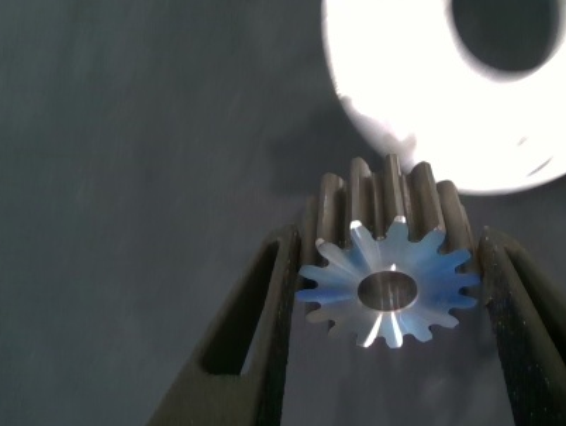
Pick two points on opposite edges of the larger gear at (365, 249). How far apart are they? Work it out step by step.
Physical span ≈ 4.3 cm
Edges: (304, 243), (474, 262)
Apparent span = √((474 - 304)² + (262 - 243)²) = 171 px
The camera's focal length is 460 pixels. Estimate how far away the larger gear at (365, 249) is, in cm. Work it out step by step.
Distance from the camera = focal length × physical span / apparent span = 460 × 4.3 / 171 = 11.6 cm
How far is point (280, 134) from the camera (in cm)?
19.1
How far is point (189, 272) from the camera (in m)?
0.204
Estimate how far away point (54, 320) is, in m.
0.205
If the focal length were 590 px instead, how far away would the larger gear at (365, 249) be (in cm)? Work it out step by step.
Distance from the camera = focal length × physical span / apparent span = 590 × 4.3 / 171 = 14.8 cm
